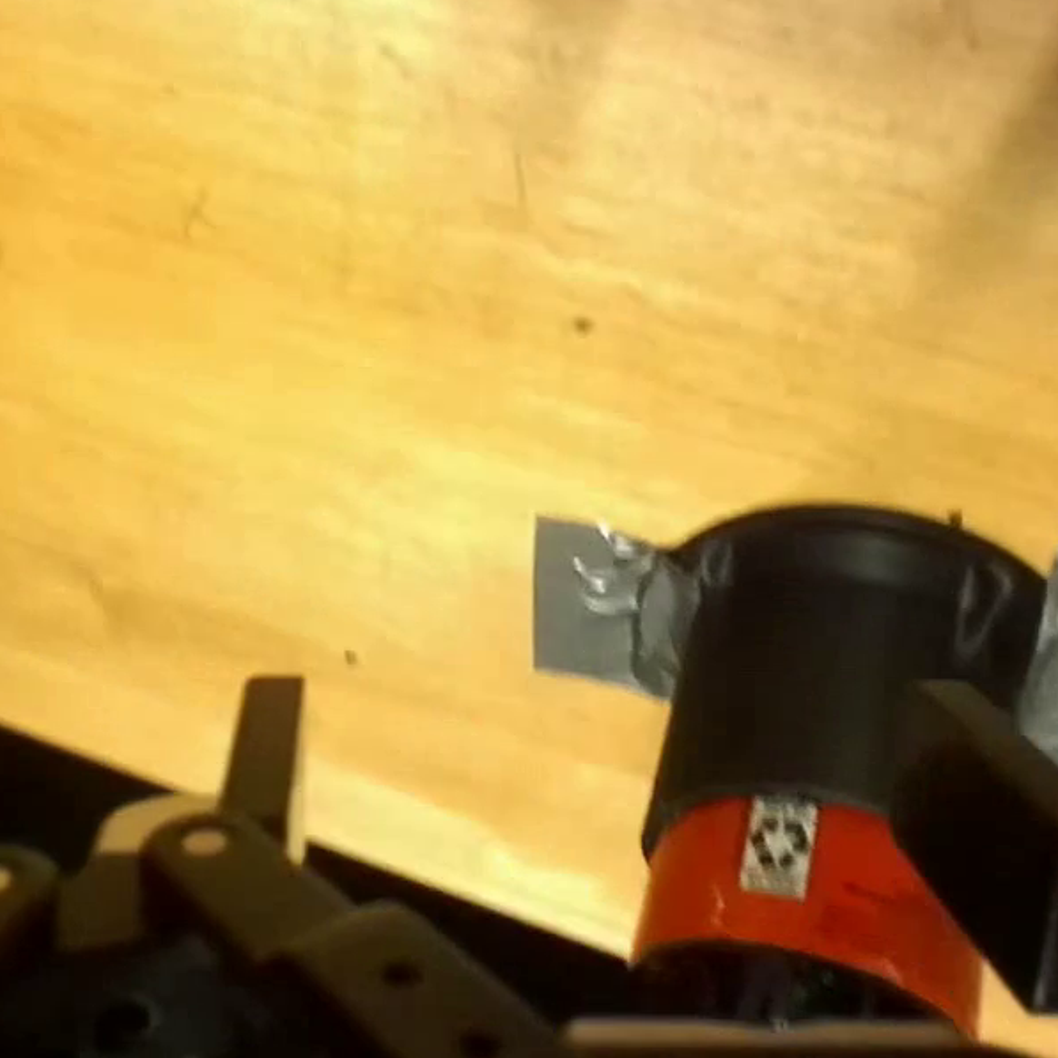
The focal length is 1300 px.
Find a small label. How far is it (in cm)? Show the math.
Position in the image: (778, 840)
Endpoints: (771, 893), (787, 798)
Size in pixels = √((787 − 771)² + (893 − 798)²) = 96 px
Physical size ≈ 2.1 cm
Distance from the camera = focal length × physical size / size in pixels = 1300 × 2.1 / 96 = 28.4 cm
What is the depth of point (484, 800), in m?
0.48
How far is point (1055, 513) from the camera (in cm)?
28.5
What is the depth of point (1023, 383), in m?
0.26
